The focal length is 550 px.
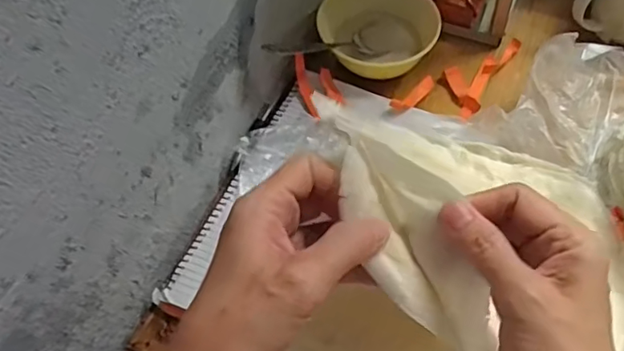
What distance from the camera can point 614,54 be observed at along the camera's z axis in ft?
1.63

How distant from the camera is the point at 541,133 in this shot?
0.46 meters

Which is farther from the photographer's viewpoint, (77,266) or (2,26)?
(77,266)

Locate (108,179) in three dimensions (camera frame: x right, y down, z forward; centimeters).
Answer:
(-12.1, 0.3, 36.0)

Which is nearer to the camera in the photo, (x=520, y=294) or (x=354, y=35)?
(x=520, y=294)

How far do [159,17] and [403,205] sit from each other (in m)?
0.19

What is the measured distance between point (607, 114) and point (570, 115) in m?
0.04

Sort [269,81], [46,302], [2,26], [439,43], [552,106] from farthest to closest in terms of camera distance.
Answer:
[439,43] → [269,81] → [552,106] → [46,302] → [2,26]

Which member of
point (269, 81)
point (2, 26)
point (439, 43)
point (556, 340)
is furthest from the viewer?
point (439, 43)

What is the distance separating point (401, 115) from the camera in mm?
499

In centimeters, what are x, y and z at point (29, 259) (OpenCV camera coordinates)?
(-14.8, 4.6, 31.9)

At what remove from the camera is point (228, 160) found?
496mm

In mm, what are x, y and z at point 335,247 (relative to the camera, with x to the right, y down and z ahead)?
(13, 36, 273)

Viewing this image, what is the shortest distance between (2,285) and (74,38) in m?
0.13

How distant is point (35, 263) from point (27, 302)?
2.3 cm

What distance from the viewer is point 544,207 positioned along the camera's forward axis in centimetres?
27.6

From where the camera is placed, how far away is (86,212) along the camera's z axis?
350mm

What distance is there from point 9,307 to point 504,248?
0.26m

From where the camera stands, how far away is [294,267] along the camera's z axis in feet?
0.87

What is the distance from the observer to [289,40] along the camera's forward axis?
1.733 ft

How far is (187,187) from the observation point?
45.4 cm

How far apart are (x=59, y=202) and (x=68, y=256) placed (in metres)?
0.04

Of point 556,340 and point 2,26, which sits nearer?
point 556,340
